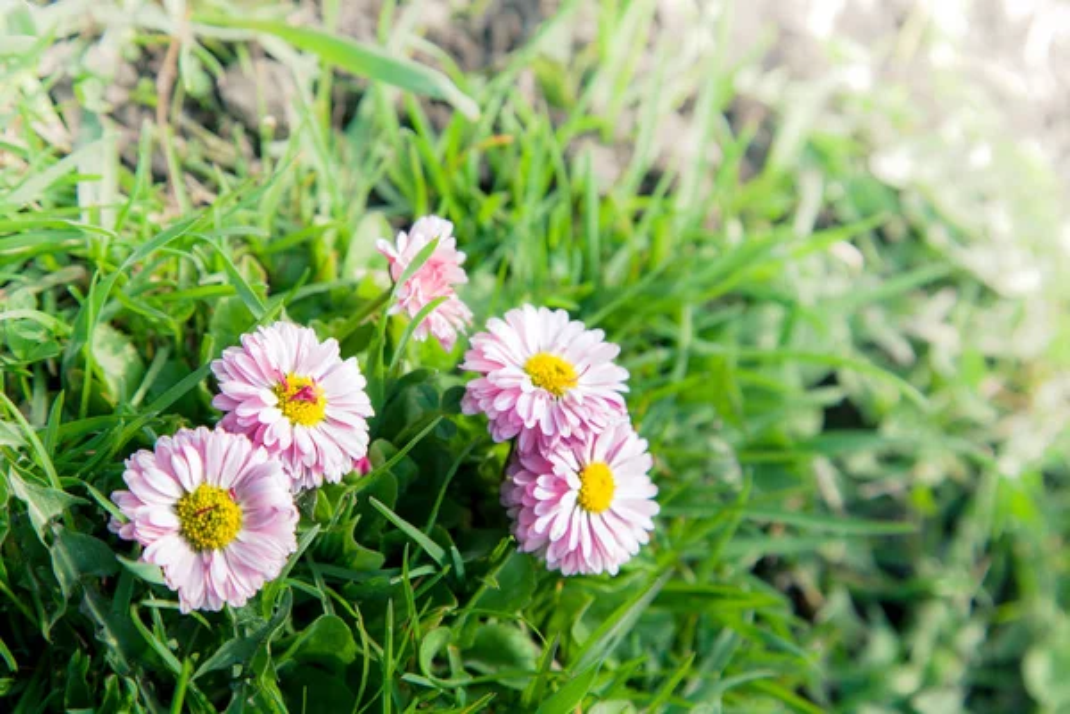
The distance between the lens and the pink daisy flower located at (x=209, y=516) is thirty-three centimetres.
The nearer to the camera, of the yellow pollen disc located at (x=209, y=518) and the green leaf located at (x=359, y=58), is the yellow pollen disc.
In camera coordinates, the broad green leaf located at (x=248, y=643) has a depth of thirty-five centimetres.
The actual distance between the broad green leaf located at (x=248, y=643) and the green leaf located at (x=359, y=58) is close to eighteen centimetres.
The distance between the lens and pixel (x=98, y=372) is thirty-nine centimetres.
